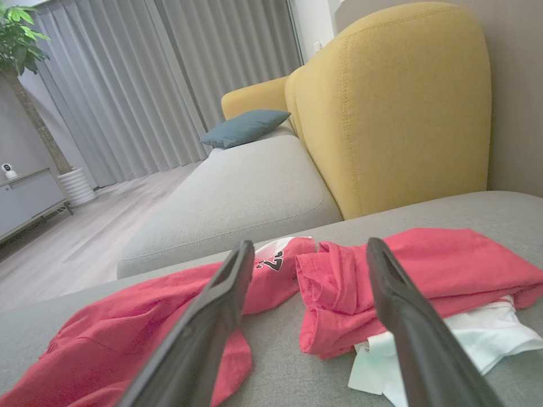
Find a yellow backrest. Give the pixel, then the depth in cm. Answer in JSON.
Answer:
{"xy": [391, 102], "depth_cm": 48.1}

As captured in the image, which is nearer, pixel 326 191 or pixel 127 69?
pixel 326 191

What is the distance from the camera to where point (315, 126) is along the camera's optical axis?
0.825m

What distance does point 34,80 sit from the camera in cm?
344.2

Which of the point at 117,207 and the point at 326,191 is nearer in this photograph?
the point at 326,191

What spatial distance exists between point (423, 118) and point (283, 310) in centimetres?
42.4

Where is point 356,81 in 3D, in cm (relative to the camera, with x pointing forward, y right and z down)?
(48.4, 14.8, -21.2)

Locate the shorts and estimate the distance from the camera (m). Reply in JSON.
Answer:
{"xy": [114, 333], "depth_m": 0.237}

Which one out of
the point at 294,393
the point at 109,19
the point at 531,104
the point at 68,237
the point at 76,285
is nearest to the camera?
the point at 294,393

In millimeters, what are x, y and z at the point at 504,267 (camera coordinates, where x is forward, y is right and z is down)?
(216, 205, 56)

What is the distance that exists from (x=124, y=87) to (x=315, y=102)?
11.880ft

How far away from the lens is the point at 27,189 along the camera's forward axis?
261.5 cm

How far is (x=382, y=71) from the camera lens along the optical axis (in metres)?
0.470

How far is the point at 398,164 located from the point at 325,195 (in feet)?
0.710

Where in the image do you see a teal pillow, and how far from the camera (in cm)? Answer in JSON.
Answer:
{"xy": [246, 127], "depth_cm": 172.4}

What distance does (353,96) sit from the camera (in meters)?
0.492

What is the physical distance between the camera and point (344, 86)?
0.499m

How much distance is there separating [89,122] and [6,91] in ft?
2.702

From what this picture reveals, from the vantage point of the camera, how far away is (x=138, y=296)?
0.267 m

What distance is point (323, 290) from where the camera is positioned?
0.720 feet
